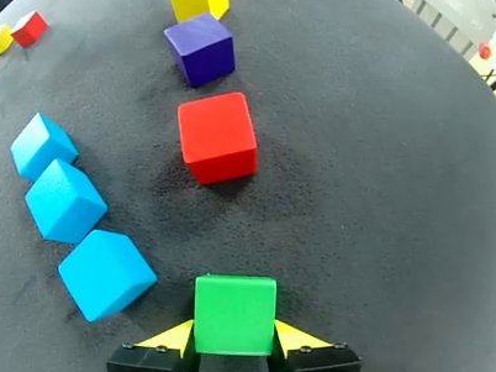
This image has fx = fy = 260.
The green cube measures 30 mm across.
